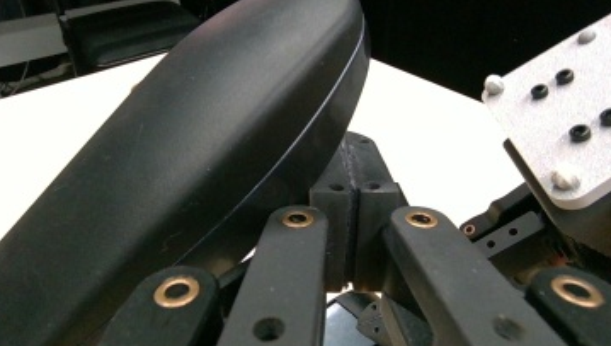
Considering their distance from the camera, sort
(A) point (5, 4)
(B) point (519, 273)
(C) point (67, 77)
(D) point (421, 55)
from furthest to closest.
1. (C) point (67, 77)
2. (A) point (5, 4)
3. (D) point (421, 55)
4. (B) point (519, 273)

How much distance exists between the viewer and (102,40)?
1.071m

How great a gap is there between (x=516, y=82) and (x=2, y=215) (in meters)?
0.331

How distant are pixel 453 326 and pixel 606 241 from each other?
0.273ft

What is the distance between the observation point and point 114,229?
0.069 meters

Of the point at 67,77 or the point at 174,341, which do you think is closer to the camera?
the point at 174,341

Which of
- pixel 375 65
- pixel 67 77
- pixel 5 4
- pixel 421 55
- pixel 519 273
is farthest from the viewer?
pixel 67 77

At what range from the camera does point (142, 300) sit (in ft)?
0.181

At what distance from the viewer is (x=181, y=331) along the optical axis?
1.97 inches

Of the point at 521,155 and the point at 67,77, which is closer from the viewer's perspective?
the point at 521,155

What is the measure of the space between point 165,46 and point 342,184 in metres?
1.186

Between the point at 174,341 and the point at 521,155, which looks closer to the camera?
the point at 174,341

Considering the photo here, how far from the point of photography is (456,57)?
1.028 m

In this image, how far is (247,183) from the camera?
0.073 meters

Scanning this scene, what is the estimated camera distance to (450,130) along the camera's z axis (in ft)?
1.159

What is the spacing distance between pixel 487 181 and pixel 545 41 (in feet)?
2.405

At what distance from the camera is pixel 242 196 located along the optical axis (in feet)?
0.242

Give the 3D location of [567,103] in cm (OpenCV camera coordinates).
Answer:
(7.4, -2.0, 10.1)

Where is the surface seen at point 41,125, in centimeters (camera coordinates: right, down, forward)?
(-25.7, -4.7, 36.1)

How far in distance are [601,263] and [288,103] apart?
118 mm

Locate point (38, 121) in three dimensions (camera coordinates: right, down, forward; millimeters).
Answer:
(-264, -51, 367)

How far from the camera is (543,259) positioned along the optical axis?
15.2 cm
